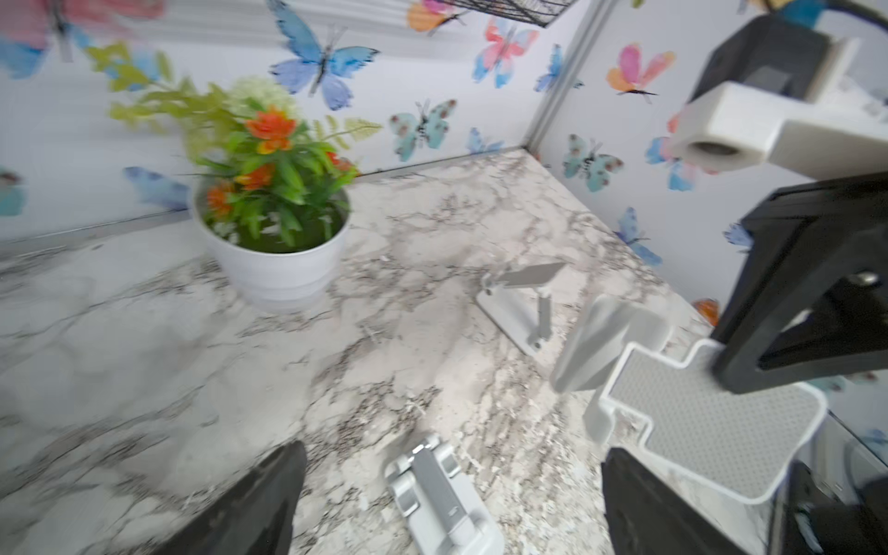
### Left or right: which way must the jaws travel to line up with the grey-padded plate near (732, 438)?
right

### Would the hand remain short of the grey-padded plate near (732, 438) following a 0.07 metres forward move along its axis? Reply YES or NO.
NO

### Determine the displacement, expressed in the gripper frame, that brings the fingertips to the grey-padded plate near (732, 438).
right by 0.134 metres, down by 0.039 metres, forward by 0.038 metres

